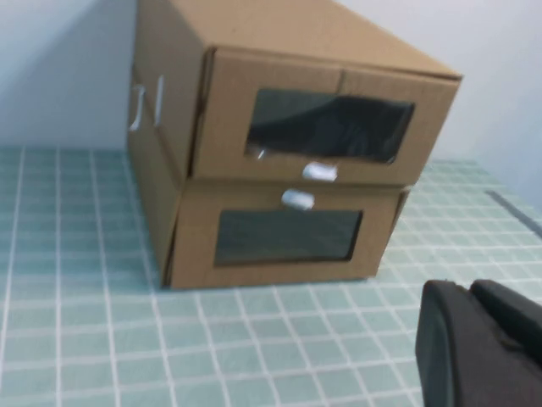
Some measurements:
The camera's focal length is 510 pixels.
- Less than 30 cm between the lens and the shoe box at (296,127)? Write 1 for yes and 0 for no.
- 0
- From the camera, how far is the surface at (402,98)?
- 51.6 cm
- Say which is more distant from the camera: the surface at (412,274) or the surface at (69,292).
- the surface at (412,274)
- how far is the surface at (69,292) from the shoe box at (296,127) in real life
- 28.5 cm
